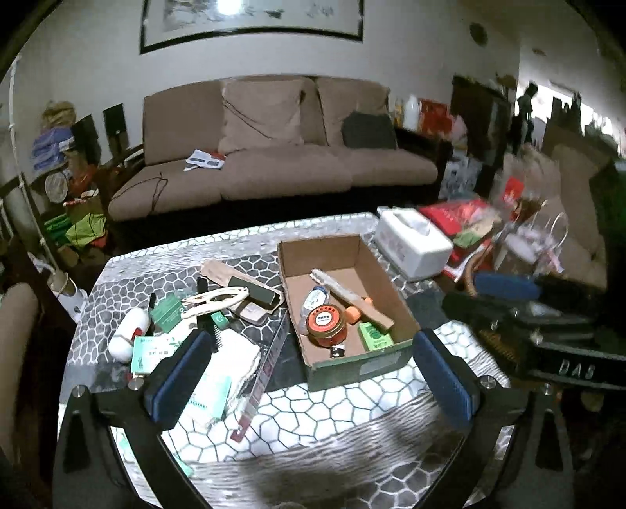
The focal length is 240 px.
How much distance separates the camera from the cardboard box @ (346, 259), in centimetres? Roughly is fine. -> 51 cm
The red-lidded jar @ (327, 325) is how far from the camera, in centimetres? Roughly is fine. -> 36 cm
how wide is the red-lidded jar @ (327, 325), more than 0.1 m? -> No
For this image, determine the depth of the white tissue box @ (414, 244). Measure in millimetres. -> 460 mm
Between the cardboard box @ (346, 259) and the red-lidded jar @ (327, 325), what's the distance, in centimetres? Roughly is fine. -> 19 cm
